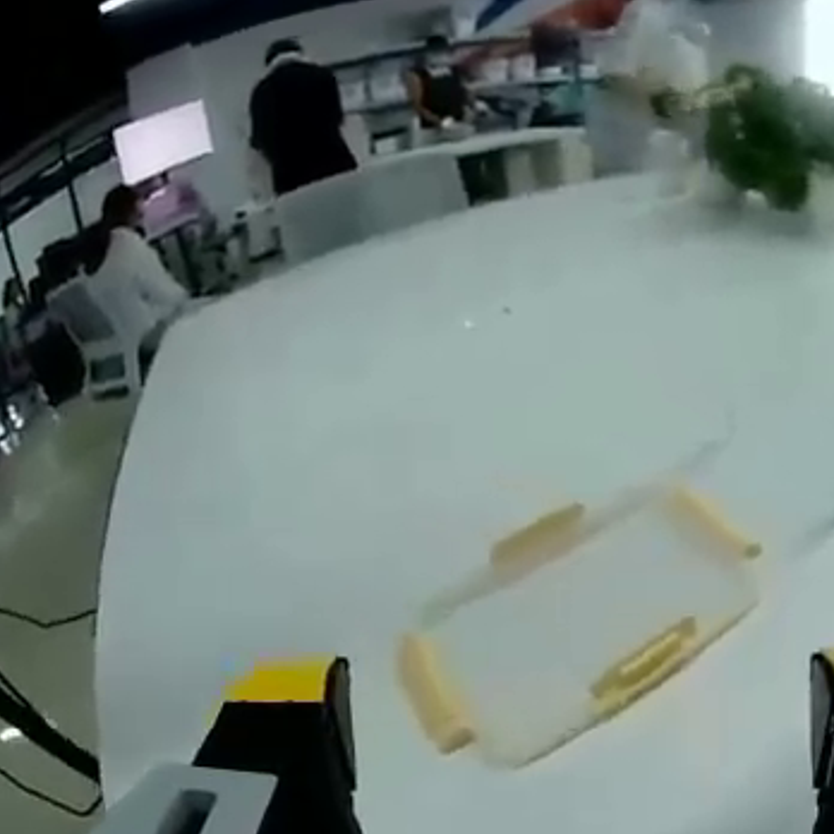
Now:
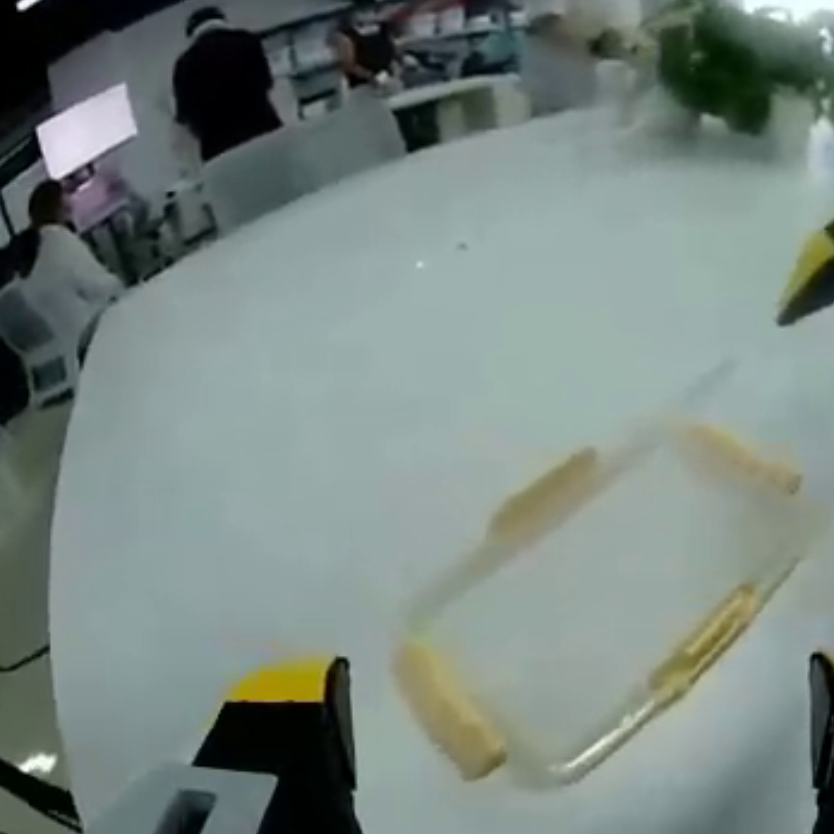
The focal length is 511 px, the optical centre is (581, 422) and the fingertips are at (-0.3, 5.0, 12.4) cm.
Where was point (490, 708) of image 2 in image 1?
[471, 701]
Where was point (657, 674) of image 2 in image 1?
[598, 686]
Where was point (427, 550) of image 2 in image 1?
[438, 569]
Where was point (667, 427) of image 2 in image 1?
[654, 491]
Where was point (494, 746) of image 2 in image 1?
[467, 728]
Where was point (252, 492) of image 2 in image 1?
[294, 507]
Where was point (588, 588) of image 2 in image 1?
[562, 615]
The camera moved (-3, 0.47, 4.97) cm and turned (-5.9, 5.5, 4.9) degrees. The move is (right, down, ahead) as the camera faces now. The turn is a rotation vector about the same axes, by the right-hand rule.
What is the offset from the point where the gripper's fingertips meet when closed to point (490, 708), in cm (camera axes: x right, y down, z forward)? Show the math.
Same point in image 1: (471, 701)
Lens distortion: too large to triangulate
Estimated depth ≈ 17.9 cm
Right of the camera ≈ -3.7 cm
Down from the camera ≈ 11.5 cm
From the fingertips = (right, down, depth) − fingertips = (-3.7, 11.5, 17.9) − (-0.3, 5.0, 12.4) = (-3.4, 6.5, 5.5) cm
Between the fingers? no
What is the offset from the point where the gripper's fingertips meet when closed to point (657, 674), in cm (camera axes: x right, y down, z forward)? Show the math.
Same point in image 1: (598, 686)
Lens distortion: large, but it mostly cancels out here
Corrected for the turn = (598, 686) rotated by (5.9, -5.5, -4.9) degrees = (569, 622)
Shift in x = 569 − 657 = -88 px
Pixels from centre = 569 − 581 = -12 px
Depth = (focal length × move right − pixels from centre × move ahead) ÷ shift = (511 × (-3) − (-12) × 4.97) ÷ (-88) = (-1533 − (-59.64)) ÷ (-88) = -1473.36 ÷ (-88) = 16.7 cm
Right of the camera ≈ 2.8 cm
Down from the camera ≈ 9.1 cm
From the fingertips = (right, down, depth) − fingertips = (2.8, 9.1, 16.7) − (-0.3, 5.0, 12.4) = (3.1, 4.1, 4.3) cm
Between the fingers? no
